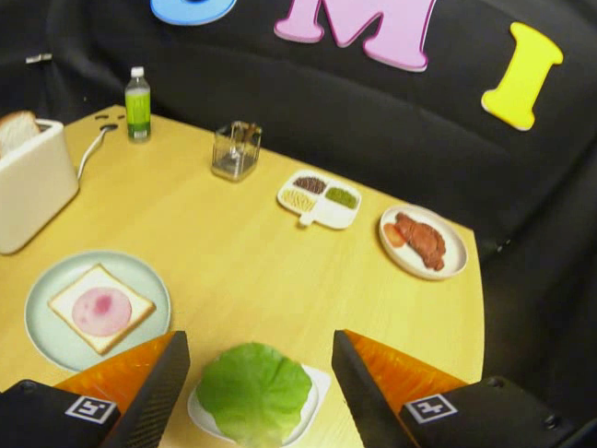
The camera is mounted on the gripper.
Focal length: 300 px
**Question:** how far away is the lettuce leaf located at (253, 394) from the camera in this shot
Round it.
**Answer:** ~10 inches

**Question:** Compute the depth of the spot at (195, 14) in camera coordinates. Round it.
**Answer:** ~22 inches

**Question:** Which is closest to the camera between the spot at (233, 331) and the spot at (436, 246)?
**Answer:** the spot at (233, 331)

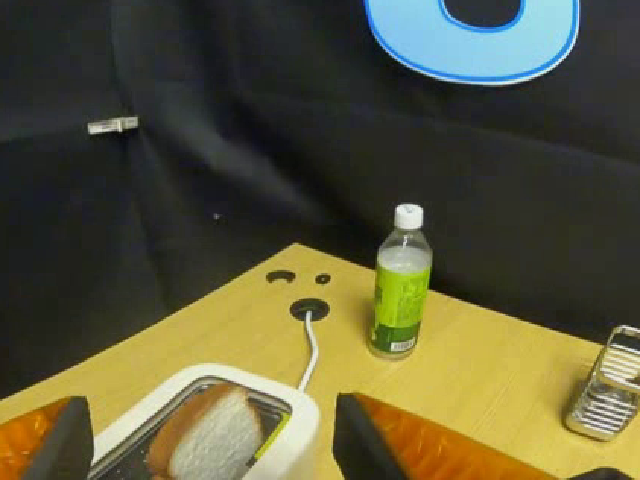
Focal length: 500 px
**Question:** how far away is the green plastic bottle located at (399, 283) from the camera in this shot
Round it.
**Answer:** ~22 inches

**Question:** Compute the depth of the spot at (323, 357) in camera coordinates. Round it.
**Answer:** ~24 inches

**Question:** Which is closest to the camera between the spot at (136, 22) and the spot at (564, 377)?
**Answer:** the spot at (564, 377)

